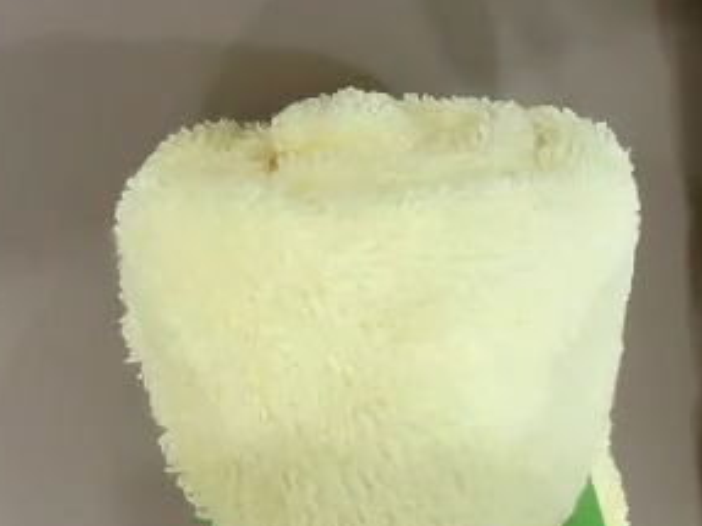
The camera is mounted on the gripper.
how far away is the yellow towel at (385, 375) from the camera in this shot
Measure in m. Round it. Answer in JSON.
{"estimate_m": 0.10}

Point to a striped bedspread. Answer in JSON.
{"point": null}

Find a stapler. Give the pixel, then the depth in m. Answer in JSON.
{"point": null, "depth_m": null}

